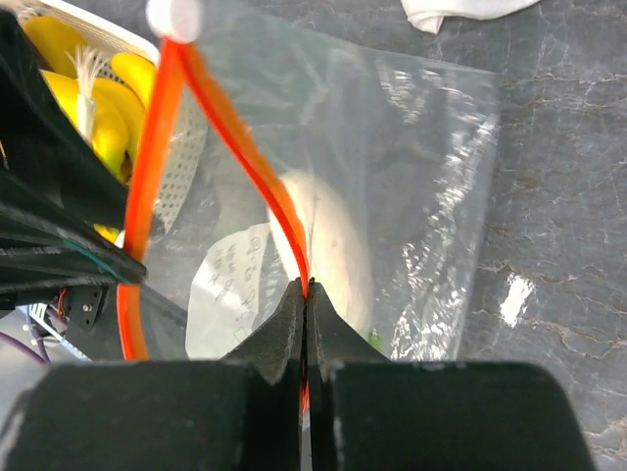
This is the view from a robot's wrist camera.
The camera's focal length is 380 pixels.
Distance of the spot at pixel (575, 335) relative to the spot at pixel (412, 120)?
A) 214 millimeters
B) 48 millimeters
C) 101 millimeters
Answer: A
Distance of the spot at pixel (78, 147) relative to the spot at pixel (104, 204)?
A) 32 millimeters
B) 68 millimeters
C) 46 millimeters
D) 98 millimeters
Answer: A
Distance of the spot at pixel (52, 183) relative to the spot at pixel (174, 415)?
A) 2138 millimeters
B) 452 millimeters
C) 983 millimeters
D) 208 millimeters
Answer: D
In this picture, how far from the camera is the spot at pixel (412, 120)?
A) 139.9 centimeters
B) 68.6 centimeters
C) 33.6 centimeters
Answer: C
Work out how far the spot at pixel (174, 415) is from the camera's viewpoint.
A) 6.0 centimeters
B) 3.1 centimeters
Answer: B
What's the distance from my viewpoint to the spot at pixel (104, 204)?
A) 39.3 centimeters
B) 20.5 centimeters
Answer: B
